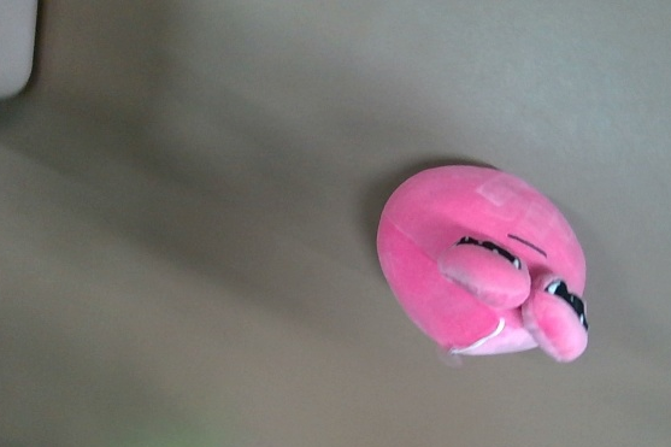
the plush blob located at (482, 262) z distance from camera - 28.9 centimeters
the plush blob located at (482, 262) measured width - 17.1 centimeters
